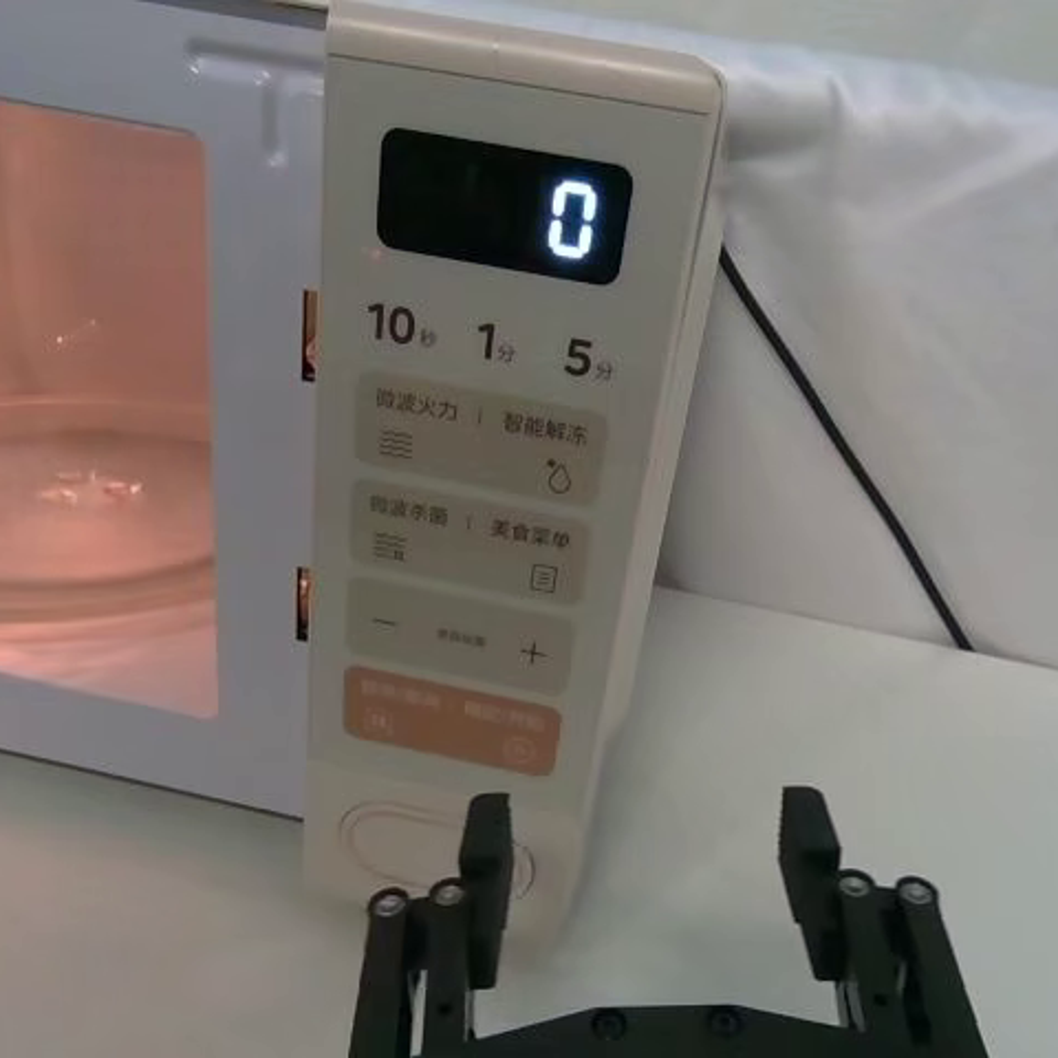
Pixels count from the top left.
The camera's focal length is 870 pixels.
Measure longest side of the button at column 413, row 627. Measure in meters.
In the real world, the longest dimension of the button at column 413, row 627 is about 0.060 meters.
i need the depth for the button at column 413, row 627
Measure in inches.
The range from the camera to the button at column 413, row 627 is 8.9 inches.
